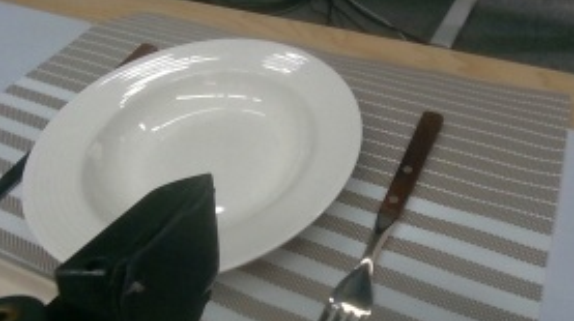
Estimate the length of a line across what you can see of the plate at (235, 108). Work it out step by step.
Physical size ≈ 20.8 cm
Opposite edges: (38, 142), (354, 162)
Apparent size = √((354 - 38)² + (162 - 142)²) = 317 px
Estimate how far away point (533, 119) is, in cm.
34.3
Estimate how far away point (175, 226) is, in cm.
7.5
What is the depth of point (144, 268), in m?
0.067
